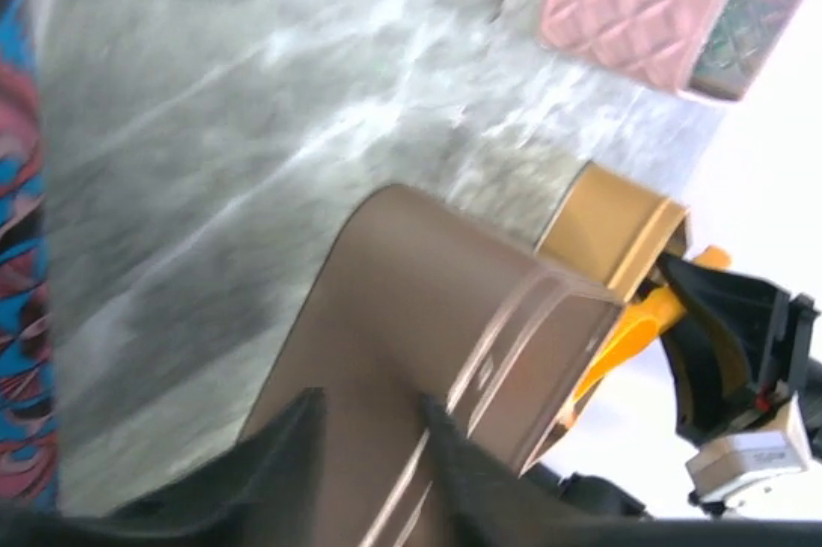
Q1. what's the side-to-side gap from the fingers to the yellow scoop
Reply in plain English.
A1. Looks like 6.6 inches right.

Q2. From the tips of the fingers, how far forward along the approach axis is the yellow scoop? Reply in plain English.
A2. Roughly 6.9 inches ahead of the tips.

